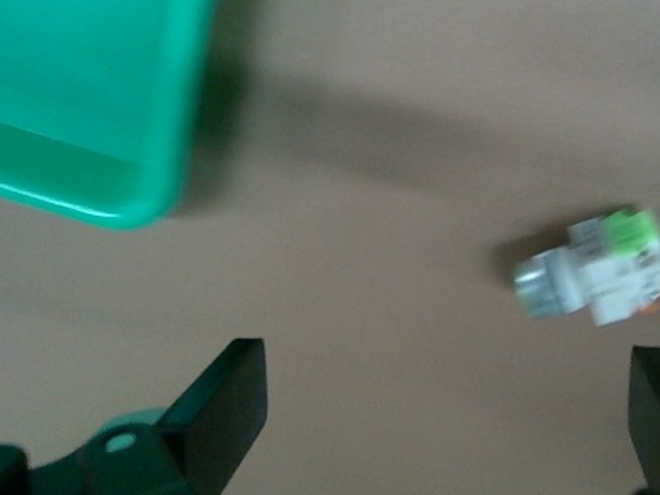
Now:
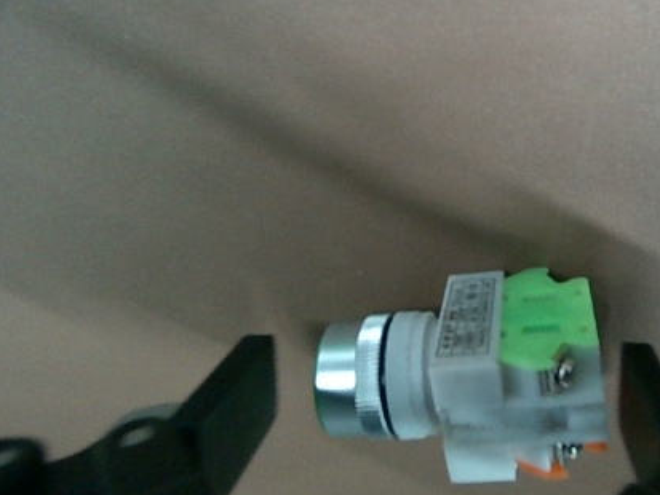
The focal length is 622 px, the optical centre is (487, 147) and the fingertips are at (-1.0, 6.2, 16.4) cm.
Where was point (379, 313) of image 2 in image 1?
[540, 255]
